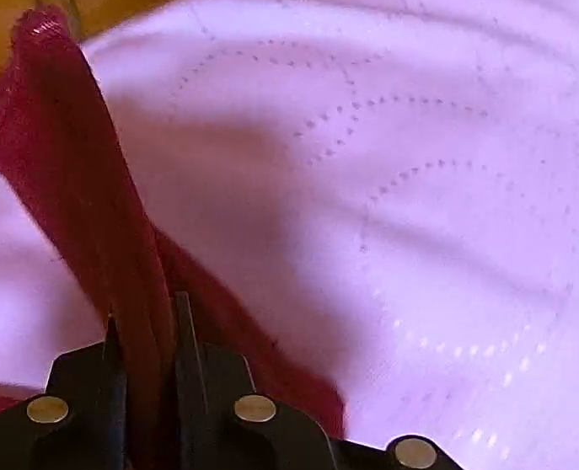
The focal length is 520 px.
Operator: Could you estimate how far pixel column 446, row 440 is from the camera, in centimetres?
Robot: 19.5 cm.
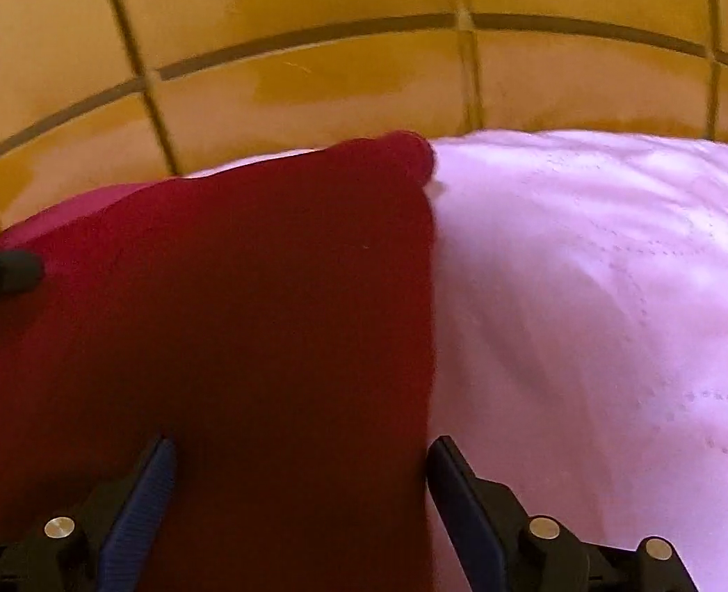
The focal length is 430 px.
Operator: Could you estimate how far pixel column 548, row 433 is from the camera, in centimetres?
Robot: 16.1 cm.
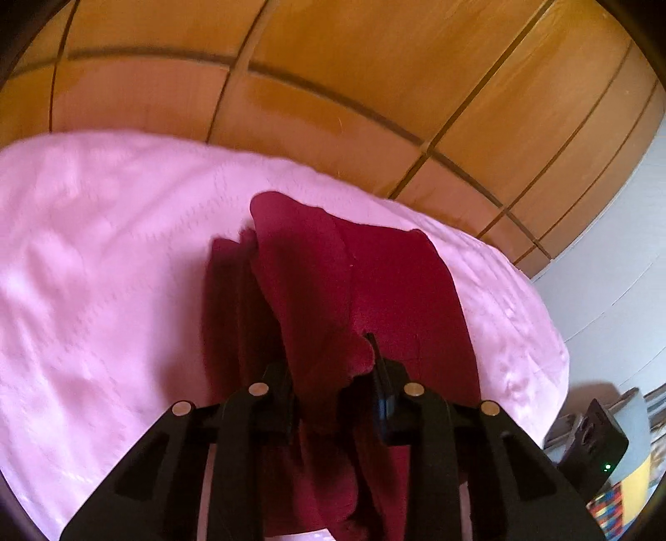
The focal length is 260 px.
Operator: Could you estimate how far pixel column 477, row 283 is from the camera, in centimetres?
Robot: 46.2 cm.
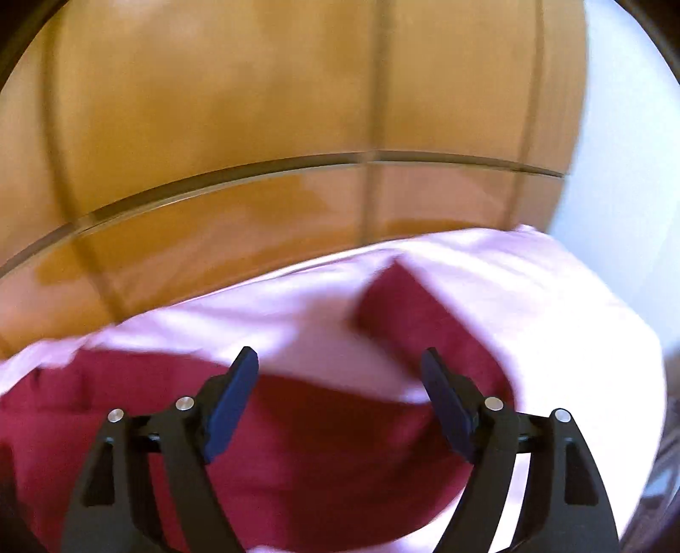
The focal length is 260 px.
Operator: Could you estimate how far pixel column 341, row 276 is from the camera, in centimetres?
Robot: 35.1 cm.
